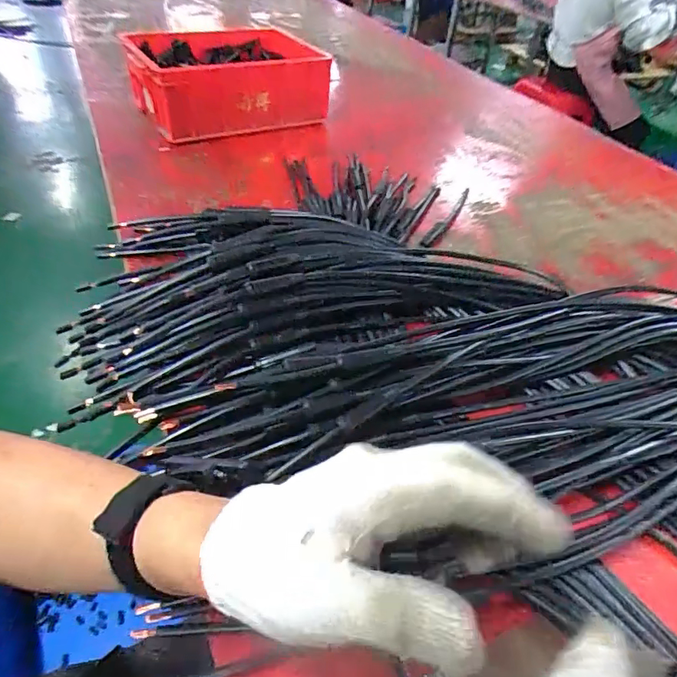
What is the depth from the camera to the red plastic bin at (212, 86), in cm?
110.6
